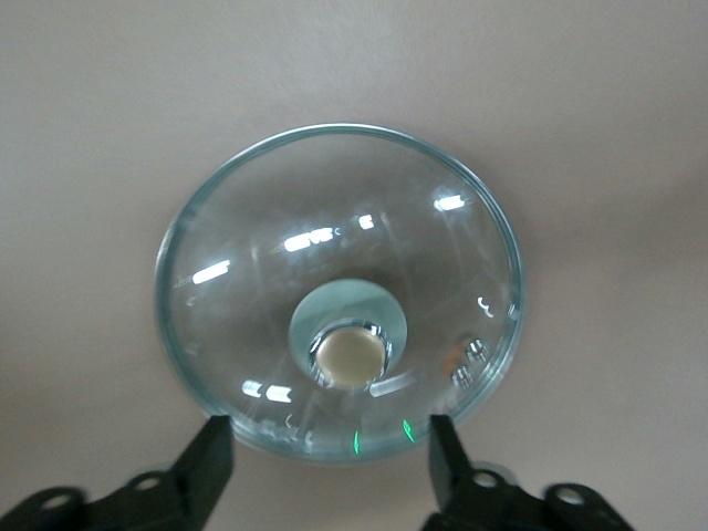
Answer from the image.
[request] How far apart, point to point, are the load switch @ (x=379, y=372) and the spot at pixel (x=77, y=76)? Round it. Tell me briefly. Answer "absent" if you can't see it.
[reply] absent
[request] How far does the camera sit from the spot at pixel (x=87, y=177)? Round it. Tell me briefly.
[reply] Around 10in.
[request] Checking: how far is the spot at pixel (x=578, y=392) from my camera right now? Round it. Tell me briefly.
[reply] Around 13in.
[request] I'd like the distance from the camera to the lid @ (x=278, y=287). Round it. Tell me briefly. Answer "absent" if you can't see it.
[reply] Its depth is about 11in.
